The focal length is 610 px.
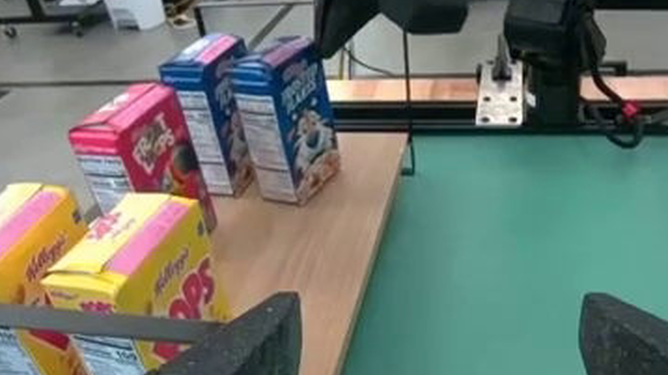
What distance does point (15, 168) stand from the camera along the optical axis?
2618 millimetres

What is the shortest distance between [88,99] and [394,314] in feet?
9.89

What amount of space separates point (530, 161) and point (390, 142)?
0.474 feet

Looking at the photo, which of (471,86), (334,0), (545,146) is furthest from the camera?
(471,86)

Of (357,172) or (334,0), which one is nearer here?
(334,0)

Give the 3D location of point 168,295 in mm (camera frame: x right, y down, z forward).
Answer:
(-79, 53, 298)

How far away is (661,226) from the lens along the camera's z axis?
1.607 feet

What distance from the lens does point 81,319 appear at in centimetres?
22.9

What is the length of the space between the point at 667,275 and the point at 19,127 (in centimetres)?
305.9

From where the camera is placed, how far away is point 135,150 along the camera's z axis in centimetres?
41.5

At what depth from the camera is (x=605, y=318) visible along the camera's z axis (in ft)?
0.30

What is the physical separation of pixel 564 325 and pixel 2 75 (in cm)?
378.7

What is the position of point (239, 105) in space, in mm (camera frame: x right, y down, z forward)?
(-73, -64, 486)

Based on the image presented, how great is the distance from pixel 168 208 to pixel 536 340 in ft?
0.87

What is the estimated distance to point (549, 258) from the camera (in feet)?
1.56

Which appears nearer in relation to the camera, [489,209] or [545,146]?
[489,209]

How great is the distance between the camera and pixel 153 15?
3.97 meters

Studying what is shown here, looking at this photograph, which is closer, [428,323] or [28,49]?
[428,323]

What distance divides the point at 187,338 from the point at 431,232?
345mm

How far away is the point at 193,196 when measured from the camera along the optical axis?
1.562ft

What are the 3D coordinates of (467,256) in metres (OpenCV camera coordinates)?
(0.111, 0.057, 0.494)

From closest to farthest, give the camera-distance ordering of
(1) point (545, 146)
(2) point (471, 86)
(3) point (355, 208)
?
(3) point (355, 208), (1) point (545, 146), (2) point (471, 86)

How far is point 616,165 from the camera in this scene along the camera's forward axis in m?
0.57
